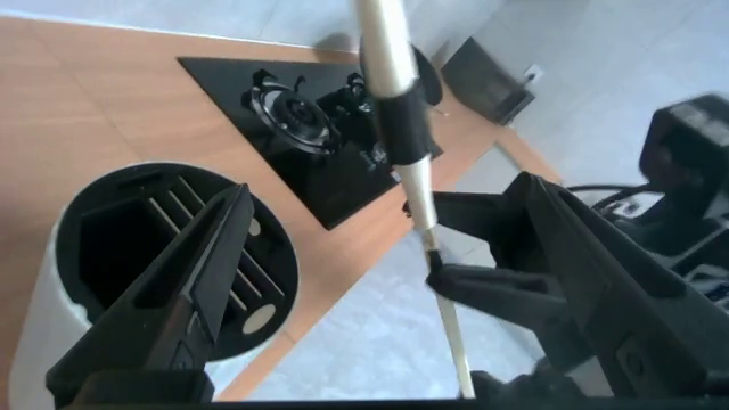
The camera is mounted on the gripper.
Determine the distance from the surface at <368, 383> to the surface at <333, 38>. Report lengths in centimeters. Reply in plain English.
My estimate is 131.2 centimetres.
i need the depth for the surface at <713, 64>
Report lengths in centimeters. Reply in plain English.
I'd estimate 145.6 centimetres.
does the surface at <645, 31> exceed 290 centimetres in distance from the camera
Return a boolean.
False
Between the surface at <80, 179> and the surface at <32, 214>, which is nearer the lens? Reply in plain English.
the surface at <32, 214>
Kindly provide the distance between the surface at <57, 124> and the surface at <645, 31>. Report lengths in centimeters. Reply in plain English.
197.1 centimetres or so.
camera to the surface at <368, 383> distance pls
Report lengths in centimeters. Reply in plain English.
About 153.8 centimetres from the camera.
